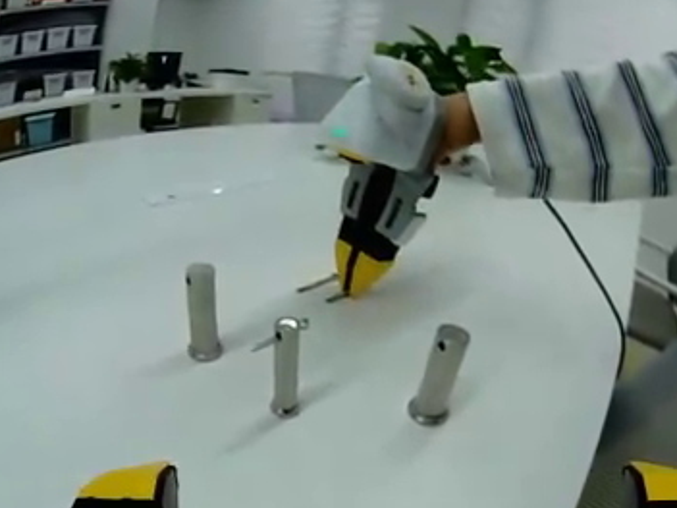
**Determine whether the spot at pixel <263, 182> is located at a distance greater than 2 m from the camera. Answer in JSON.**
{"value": false}

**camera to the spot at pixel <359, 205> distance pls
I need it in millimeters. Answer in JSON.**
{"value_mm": 344}

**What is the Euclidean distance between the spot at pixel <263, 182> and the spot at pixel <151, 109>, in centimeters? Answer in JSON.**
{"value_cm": 362.6}

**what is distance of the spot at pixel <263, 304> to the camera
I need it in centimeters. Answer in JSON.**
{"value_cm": 34.3}

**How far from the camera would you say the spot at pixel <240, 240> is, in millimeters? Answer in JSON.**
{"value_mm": 457}

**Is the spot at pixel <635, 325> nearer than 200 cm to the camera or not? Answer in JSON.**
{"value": true}

